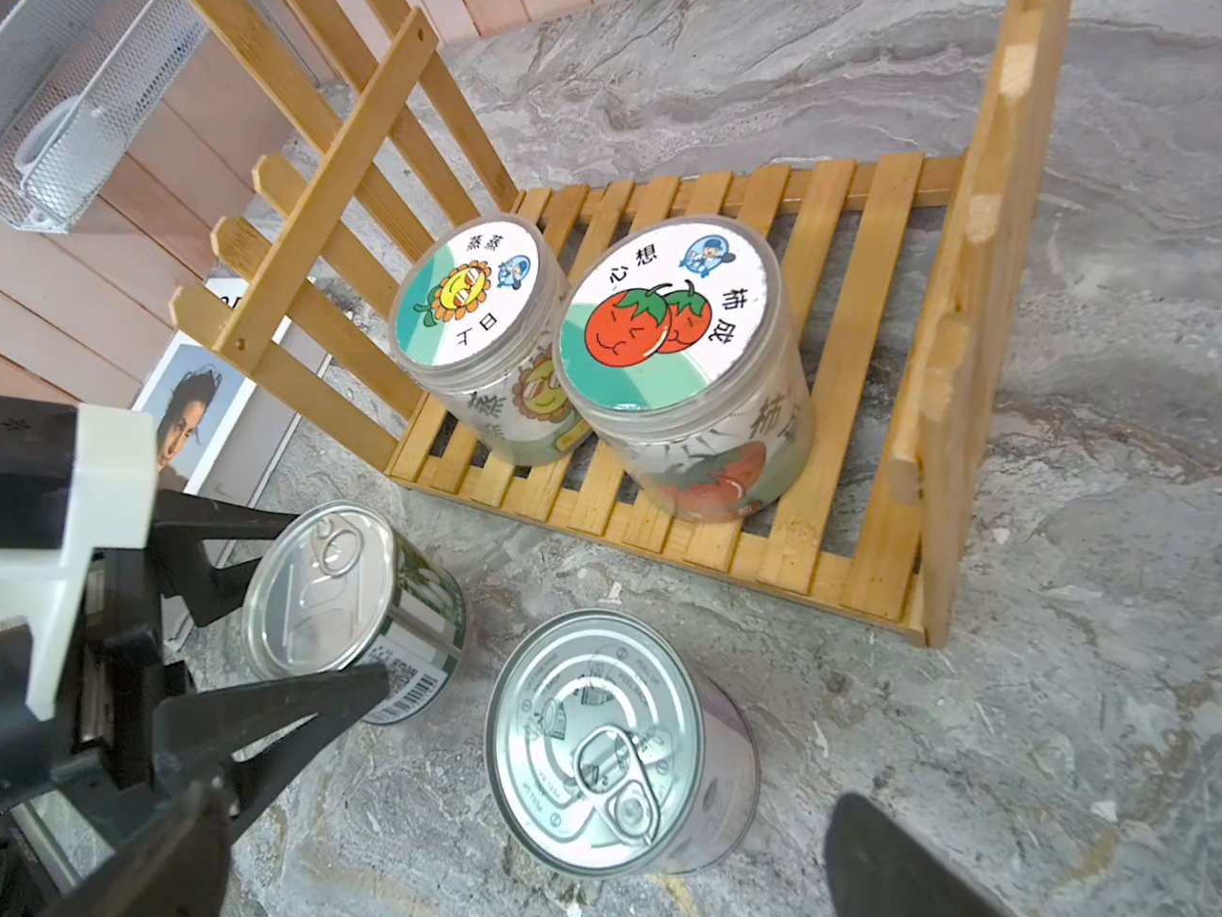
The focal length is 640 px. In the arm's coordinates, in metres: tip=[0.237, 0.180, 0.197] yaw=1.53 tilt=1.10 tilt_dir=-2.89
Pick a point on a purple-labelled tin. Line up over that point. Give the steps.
Purple-labelled tin: at (608, 751)
Spot straight below the gripper: (778, 867)
Error right in the picture ≈ -0.031 m
Error up in the picture ≈ 0.028 m
Picture right, in the arm's axes = (cos(yaw), sin(yaw)) = (cos(1.53), sin(1.53)) = (0.041, 0.999)
Picture up, in the arm's axes = (-sin(yaw), cos(yaw)) = (-0.999, 0.041)
Move = error right × picture right + error up × picture up = -0.031 × (0.041, 0.999) + 0.028 × (-0.999, 0.041) = (-0.029, -0.030) m
New position = tip + move = (0.237, 0.180) + (-0.029, -0.030) = (0.208, 0.150) m
Distance to move = √((-0.029)² + (-0.030)²) = 0.042 m
Lined up to begin with (within 0.02 m)? 0.042 ≥ 0.02, so no
